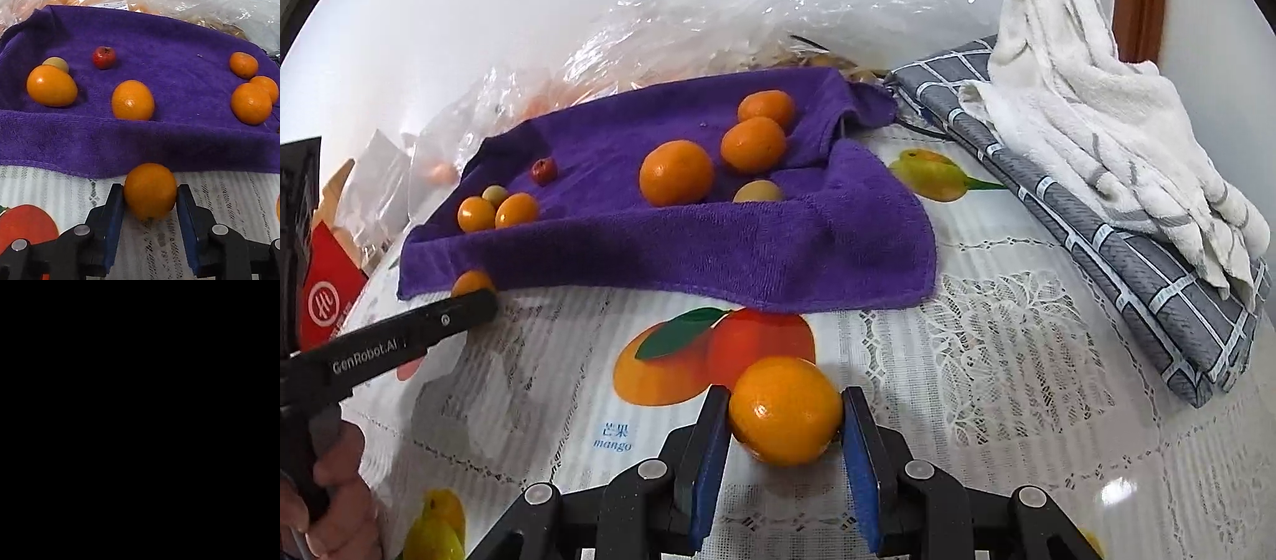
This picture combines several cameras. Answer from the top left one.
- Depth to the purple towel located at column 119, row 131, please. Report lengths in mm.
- 117 mm.
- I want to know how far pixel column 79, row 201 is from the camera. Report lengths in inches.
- 4.8 in.
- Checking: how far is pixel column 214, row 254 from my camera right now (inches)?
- 2.6 in.
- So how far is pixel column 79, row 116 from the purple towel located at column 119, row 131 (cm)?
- 2.4 cm.
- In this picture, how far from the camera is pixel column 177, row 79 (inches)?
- 8.4 in.
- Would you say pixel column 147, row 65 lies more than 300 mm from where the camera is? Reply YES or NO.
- NO.
